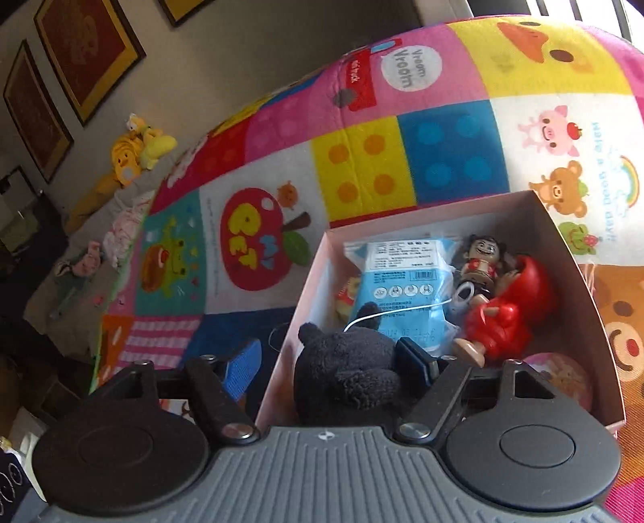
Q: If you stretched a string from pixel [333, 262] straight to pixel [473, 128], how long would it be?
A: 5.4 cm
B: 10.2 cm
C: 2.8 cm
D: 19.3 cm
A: D
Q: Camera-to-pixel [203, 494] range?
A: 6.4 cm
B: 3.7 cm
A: B
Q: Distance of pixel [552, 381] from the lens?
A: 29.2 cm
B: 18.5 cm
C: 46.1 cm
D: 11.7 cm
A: D
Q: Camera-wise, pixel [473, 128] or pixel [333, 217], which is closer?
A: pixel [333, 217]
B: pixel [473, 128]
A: B
